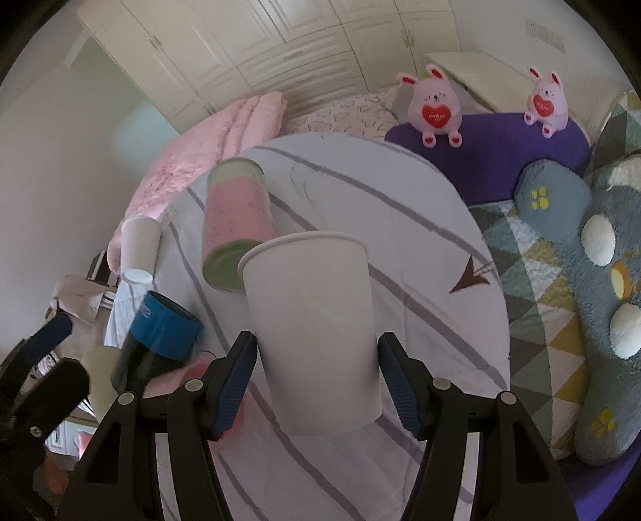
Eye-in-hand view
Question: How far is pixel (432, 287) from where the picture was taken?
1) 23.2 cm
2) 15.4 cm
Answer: 2) 15.4 cm

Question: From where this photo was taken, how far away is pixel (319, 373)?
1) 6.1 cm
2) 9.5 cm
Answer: 2) 9.5 cm

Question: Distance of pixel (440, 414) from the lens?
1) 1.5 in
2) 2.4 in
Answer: 2) 2.4 in

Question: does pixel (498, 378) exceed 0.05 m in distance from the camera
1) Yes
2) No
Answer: 1) Yes

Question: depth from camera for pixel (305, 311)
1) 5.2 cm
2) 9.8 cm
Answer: 2) 9.8 cm

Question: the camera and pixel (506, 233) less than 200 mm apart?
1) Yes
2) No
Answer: 2) No

